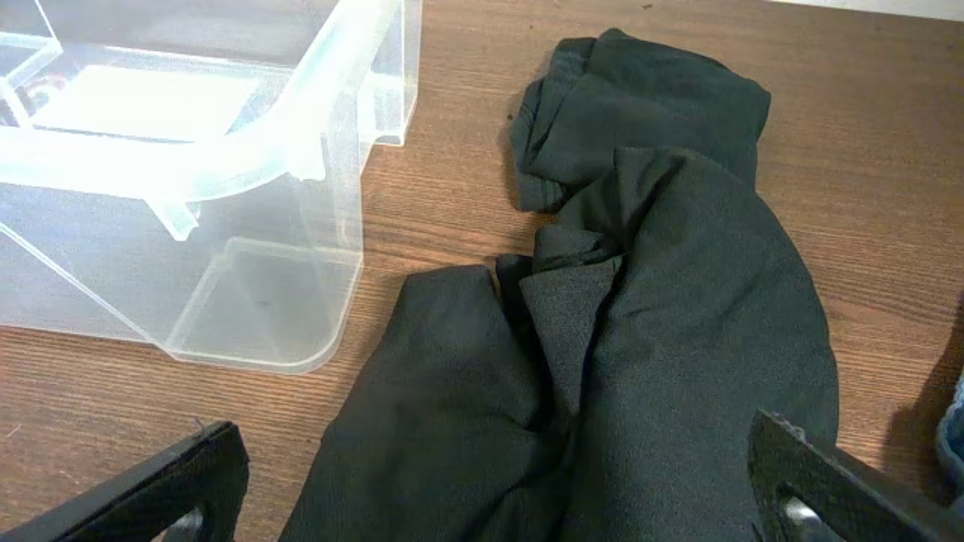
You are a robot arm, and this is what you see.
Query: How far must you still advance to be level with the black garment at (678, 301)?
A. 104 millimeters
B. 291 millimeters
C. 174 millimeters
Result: A. 104 millimeters
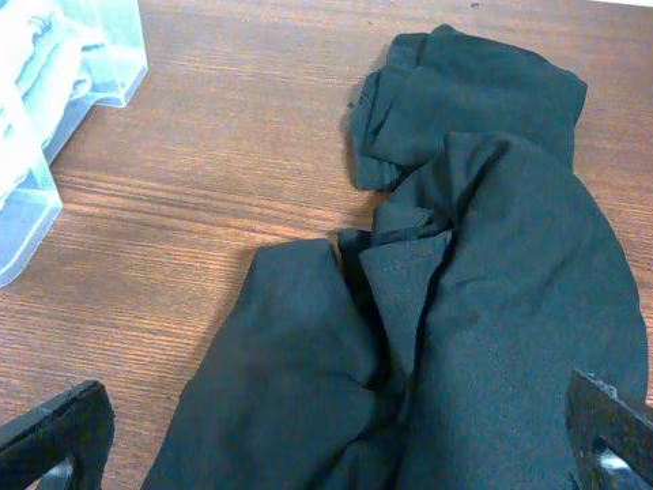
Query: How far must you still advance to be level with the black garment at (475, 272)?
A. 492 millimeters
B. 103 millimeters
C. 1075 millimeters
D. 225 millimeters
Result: B. 103 millimeters
